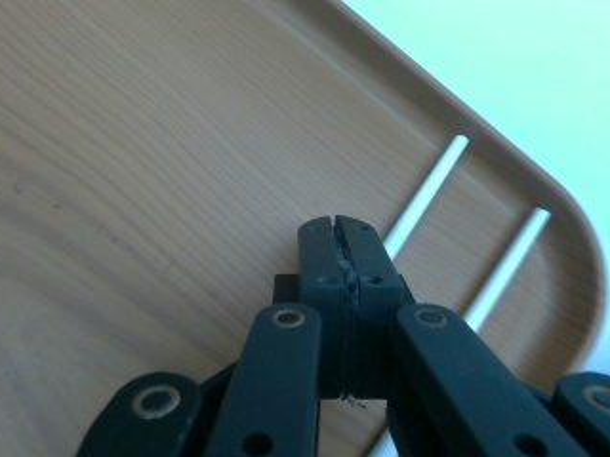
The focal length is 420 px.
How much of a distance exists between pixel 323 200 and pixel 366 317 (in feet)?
0.165

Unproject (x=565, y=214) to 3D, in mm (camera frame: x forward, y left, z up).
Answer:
(120, -75, 4)

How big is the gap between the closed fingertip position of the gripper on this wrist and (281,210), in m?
0.019

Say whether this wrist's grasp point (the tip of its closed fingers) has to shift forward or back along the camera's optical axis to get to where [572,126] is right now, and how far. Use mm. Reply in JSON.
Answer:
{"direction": "forward", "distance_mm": 27}

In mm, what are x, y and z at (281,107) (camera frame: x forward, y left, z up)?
(124, 7, 36)

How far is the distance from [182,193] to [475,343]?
0.084 m

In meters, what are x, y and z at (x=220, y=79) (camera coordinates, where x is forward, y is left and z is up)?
(0.123, 0.025, 0.045)

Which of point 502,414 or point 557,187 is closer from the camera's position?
point 502,414

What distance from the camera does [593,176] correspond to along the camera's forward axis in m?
0.137

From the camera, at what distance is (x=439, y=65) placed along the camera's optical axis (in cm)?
13.8

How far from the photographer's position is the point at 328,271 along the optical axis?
79mm

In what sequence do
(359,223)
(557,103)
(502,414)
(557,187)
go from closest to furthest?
(502,414) < (359,223) < (557,187) < (557,103)

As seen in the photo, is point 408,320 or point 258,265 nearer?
point 408,320

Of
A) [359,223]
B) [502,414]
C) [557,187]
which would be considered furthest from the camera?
[557,187]

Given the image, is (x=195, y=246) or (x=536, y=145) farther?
(x=536, y=145)

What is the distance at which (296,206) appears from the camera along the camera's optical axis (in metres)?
0.118

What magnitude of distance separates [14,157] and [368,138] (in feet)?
0.328

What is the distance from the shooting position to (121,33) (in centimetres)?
12.2

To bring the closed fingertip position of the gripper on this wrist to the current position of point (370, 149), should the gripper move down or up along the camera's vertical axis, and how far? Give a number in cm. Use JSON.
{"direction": "up", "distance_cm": 3.0}

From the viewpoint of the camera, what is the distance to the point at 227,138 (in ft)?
0.393

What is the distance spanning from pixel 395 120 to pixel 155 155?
0.236 feet

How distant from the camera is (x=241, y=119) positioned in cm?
12.1

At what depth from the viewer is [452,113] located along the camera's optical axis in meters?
0.123

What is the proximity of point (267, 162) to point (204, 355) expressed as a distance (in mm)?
56

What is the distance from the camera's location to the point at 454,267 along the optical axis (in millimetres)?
121

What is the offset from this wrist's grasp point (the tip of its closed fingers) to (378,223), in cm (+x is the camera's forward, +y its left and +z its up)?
(0.8, -1.4, 0.8)

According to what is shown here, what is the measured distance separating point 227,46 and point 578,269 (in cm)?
12.2
